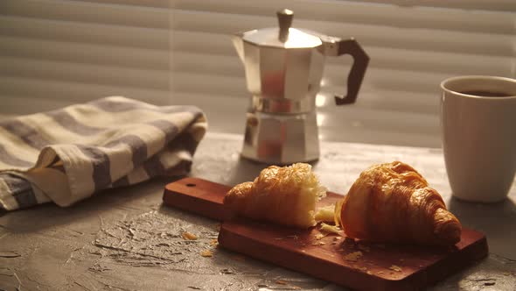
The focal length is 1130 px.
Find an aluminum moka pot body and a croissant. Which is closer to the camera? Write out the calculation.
Aluminum moka pot body: at (289, 88), depth ≈ 109.7 cm
Croissant: at (397, 209), depth ≈ 89.6 cm
Depths: 89.6 < 109.7
Answer: croissant
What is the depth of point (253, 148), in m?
1.133
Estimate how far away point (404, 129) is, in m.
1.358
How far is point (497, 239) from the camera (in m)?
0.966
